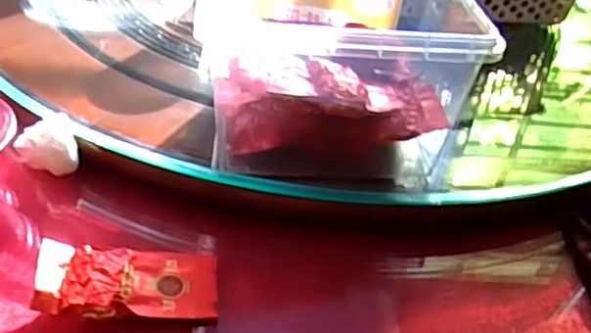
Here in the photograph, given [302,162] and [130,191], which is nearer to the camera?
[302,162]

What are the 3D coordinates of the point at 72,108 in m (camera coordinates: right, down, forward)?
(-0.179, -0.047, 0.487)

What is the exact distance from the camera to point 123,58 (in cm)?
55.8

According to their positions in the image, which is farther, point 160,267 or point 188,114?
point 188,114

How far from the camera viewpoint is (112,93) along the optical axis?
51.3 cm

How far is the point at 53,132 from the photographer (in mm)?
462

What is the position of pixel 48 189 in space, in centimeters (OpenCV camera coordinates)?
(-20.1, 1.9, 49.2)

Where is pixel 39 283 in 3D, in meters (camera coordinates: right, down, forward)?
(-0.157, 0.072, 0.373)

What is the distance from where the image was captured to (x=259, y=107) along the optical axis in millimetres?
427

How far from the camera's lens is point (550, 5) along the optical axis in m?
0.67

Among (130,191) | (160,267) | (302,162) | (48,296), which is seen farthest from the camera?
(130,191)

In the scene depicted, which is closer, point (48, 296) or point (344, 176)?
point (48, 296)

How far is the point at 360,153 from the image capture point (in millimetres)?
454

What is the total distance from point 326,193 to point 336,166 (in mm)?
27

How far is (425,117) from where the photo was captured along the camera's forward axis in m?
0.44

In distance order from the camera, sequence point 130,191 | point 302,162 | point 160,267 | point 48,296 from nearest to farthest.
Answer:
1. point 48,296
2. point 160,267
3. point 302,162
4. point 130,191

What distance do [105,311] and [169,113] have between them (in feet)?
0.59

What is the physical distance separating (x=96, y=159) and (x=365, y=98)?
0.736 ft

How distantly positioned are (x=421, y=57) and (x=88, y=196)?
0.965 ft

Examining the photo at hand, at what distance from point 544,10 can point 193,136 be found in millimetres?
436

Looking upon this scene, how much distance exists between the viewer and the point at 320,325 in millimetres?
554

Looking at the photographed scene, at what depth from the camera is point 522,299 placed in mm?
441

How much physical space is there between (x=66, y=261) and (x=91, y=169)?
0.373 feet
